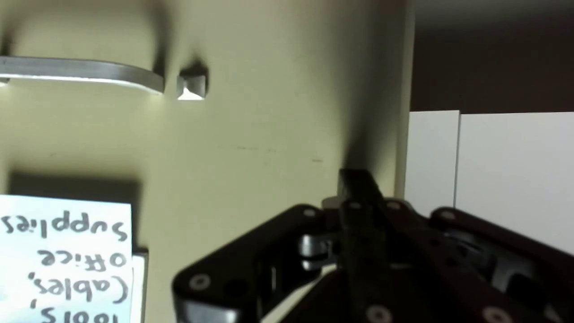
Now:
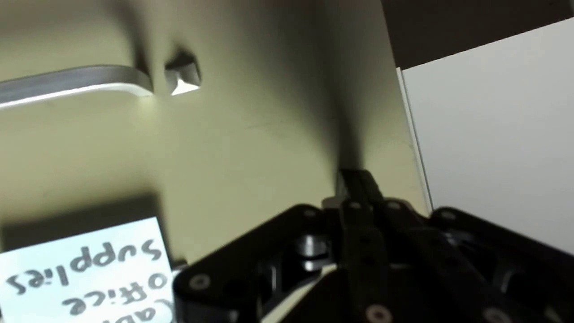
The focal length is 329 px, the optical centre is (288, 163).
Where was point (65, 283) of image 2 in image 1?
[44, 236]
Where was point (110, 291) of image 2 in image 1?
[77, 255]
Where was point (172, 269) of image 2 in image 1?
[133, 253]
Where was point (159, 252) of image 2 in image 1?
[125, 235]
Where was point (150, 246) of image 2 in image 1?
[119, 228]
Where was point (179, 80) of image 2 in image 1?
[185, 89]
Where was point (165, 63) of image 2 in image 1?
[181, 69]
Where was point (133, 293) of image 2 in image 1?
[95, 263]
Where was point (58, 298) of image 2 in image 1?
[36, 246]
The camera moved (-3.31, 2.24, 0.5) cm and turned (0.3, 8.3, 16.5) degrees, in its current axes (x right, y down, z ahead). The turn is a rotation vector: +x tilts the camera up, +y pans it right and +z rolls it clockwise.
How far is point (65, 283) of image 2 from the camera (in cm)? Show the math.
In image 1: (44, 236)
Lens distortion: small
With the camera's turn undone = (44, 236) rotated by (-0.3, -8.3, -16.5) degrees = (-2, 329)
Shift in x = -2 - 65 = -67 px
Pixels from centre = -2 - 288 = -290 px
Depth = (focal length * move right - pixels from centre * move ahead) / shift = (329 * (-3.31) - (-290) * 0.5) / (-67) = (-1088.99 - (-145)) / (-67) = -943.99 / (-67) = 14.1 cm
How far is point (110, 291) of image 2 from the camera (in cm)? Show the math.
In image 1: (77, 255)
Lens distortion: small
With the camera's turn undone = (77, 255) rotated by (-0.3, -8.3, -16.5) degrees = (43, 336)
Shift in x = 43 - 110 = -67 px
Pixels from centre = 43 - 288 = -245 px
Depth = (focal length * move right - pixels from centre * move ahead) / shift = (329 * (-3.31) - (-245) * 0.5) / (-67) = (-1088.99 - (-122.5)) / (-67) = -966.49 / (-67) = 14.4 cm
